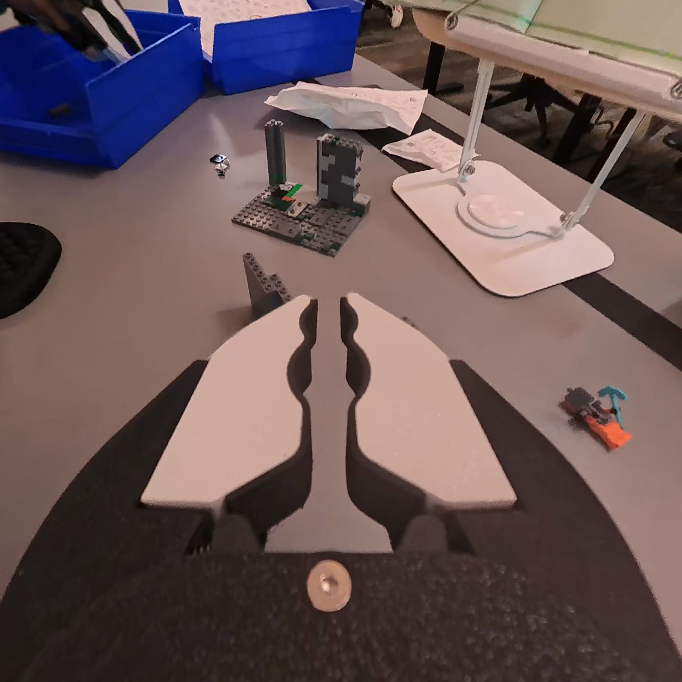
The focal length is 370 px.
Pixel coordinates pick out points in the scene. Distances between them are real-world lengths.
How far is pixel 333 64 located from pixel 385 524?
82.0 centimetres

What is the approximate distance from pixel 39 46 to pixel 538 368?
0.77m

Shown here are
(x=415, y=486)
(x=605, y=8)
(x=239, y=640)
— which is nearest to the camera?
(x=239, y=640)

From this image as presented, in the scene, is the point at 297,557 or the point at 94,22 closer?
the point at 297,557

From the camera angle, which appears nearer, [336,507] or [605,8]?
[336,507]

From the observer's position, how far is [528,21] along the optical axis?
11.67 inches

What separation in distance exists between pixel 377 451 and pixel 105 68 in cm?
84.0

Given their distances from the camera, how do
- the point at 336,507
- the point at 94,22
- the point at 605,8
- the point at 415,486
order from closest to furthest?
the point at 415,486
the point at 336,507
the point at 605,8
the point at 94,22

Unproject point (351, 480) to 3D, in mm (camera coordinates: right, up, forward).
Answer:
(2, -28, 77)

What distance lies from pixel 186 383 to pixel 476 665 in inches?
2.85

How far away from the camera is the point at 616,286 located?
0.38 metres

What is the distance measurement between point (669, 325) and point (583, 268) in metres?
0.09

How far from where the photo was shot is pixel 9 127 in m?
0.42

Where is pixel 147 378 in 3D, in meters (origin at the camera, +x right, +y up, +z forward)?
(-0.153, -0.029, 0.291)

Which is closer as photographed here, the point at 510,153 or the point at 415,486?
the point at 415,486

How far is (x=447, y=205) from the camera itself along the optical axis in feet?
1.45

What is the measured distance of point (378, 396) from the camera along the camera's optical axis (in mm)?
86

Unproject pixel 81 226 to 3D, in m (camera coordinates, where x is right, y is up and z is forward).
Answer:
(-0.284, 0.126, 0.393)

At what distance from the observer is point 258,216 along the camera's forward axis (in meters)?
0.41

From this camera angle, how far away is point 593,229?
43.8 cm

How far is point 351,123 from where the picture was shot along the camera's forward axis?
0.53 meters

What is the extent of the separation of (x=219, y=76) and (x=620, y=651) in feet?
2.44

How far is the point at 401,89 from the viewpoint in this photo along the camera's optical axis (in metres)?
0.66
